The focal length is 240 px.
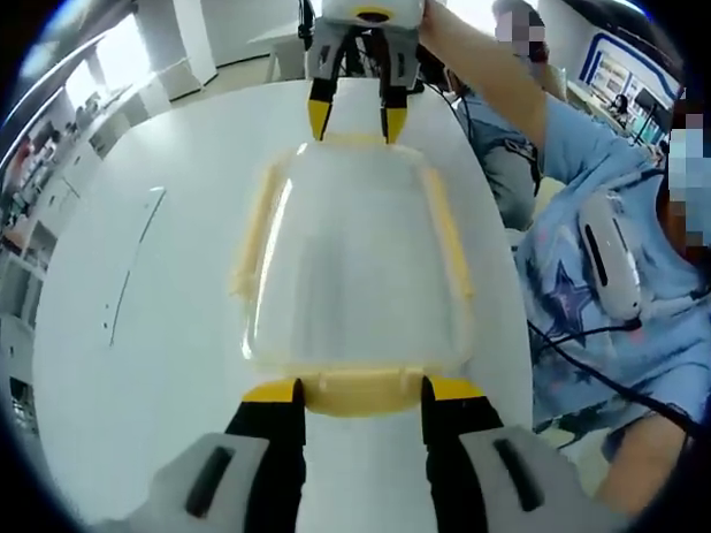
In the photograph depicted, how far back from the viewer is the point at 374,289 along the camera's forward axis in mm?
202

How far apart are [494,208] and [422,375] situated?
0.294m

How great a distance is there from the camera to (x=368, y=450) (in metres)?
0.177

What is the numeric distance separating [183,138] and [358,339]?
1.945ft

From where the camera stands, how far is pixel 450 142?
0.375 meters

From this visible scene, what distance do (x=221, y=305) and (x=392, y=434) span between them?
222mm

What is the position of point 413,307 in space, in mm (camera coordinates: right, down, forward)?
(47, 34, 193)

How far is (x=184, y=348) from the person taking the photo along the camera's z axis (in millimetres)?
215

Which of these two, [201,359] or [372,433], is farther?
[201,359]

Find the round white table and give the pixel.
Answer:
(134, 336)

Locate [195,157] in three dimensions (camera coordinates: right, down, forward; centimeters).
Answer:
(-31.8, -21.5, 36.8)

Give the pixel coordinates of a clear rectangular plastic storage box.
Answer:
[358,267]

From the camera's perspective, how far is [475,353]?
21.8 cm

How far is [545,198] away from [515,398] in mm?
1621

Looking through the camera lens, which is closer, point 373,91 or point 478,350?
point 478,350

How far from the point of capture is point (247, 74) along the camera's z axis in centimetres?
250.6

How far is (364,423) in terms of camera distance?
0.190 meters

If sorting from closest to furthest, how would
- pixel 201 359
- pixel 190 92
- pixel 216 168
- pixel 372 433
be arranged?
pixel 372 433, pixel 201 359, pixel 216 168, pixel 190 92

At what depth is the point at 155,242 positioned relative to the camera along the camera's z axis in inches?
10.98
